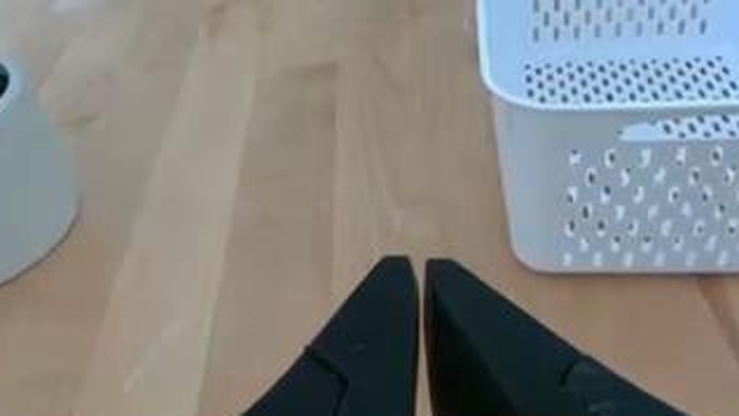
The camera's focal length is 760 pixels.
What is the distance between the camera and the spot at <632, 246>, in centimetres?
Roughly 28.5 centimetres.
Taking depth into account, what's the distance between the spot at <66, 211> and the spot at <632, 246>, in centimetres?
Roughly 25.2 centimetres.
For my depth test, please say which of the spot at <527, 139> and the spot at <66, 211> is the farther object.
The spot at <66, 211>.
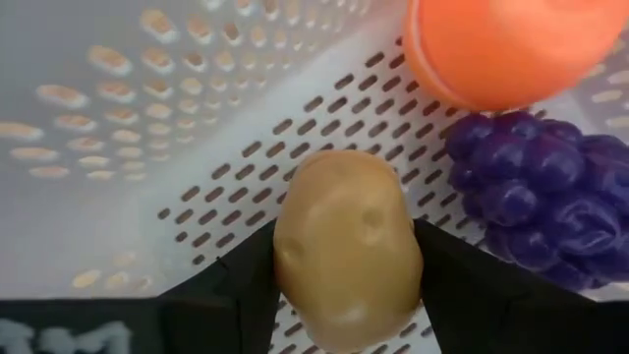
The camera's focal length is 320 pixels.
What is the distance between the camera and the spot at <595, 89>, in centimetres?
Roughly 11.8 centimetres.
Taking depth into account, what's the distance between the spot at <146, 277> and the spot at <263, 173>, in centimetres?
Roughly 5.8 centimetres.
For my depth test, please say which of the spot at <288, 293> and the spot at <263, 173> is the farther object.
The spot at <263, 173>.
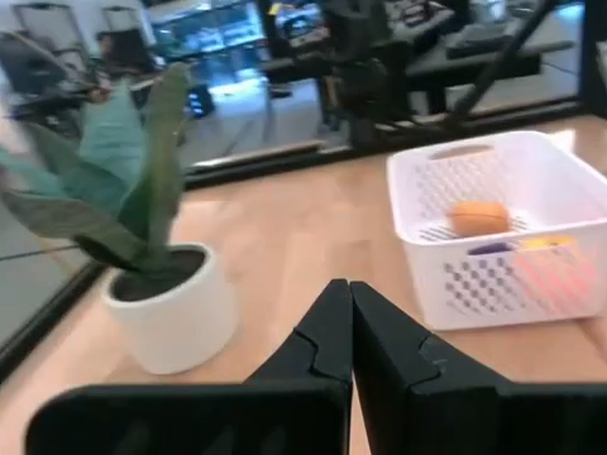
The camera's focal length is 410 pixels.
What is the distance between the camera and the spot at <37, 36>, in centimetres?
Roughly 386.4 centimetres.
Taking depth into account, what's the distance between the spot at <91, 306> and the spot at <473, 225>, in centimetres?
Roughly 42.3 centimetres.
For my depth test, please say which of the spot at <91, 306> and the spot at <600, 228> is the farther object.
The spot at <91, 306>.
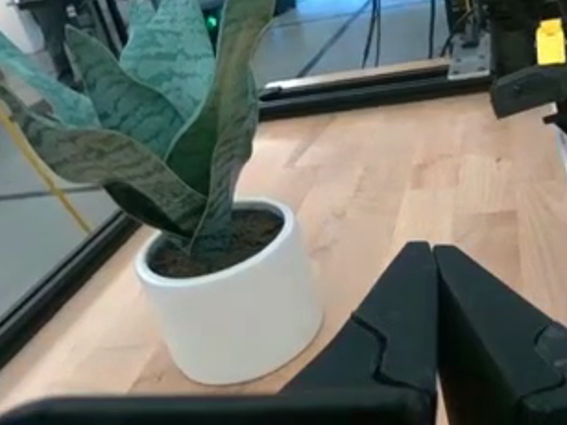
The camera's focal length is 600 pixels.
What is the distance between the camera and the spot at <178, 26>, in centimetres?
Roughly 36.5 centimetres.
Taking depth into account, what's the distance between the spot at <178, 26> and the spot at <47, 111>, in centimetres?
Roughly 9.8 centimetres.
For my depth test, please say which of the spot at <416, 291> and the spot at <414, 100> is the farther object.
The spot at <414, 100>.
